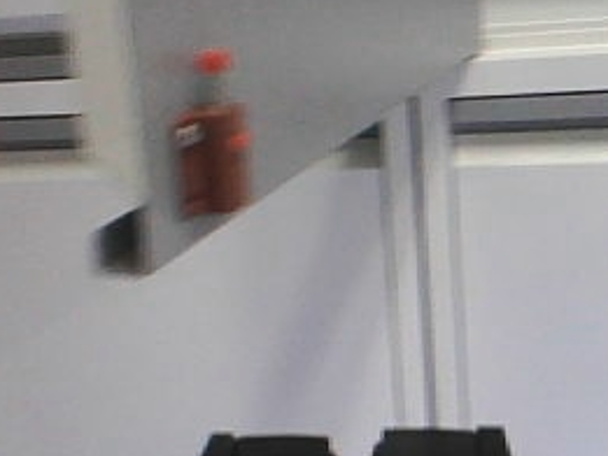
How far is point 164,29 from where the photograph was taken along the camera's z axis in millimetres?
385

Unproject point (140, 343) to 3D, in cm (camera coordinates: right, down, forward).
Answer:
(-12.0, 8.5, 85.8)

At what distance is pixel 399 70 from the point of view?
0.605 metres

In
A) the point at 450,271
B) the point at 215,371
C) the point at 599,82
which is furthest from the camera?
the point at 215,371

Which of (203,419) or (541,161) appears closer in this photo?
(541,161)

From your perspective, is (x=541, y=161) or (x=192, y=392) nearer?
(x=541, y=161)

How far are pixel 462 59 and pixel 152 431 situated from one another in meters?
0.372

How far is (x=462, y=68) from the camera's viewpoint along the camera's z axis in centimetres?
74.1

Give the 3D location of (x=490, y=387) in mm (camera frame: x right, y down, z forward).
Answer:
(130, 111, 795)

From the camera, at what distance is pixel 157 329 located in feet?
2.792

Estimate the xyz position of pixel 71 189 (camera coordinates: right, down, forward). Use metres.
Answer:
(-0.167, -0.028, 0.838)

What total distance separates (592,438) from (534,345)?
77 millimetres

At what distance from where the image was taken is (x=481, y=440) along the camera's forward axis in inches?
4.44

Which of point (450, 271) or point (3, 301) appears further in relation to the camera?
point (3, 301)

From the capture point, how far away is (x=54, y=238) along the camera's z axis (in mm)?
853

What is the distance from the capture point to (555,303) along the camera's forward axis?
767mm

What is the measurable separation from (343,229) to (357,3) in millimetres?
267

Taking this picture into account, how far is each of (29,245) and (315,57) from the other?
1.390ft

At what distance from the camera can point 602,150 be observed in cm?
73.7

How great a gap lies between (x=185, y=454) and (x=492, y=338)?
0.254 m

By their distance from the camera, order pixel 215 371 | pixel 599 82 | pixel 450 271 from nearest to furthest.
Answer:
pixel 599 82 < pixel 450 271 < pixel 215 371

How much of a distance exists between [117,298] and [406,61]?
0.334 m

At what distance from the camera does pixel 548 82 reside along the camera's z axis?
729 mm
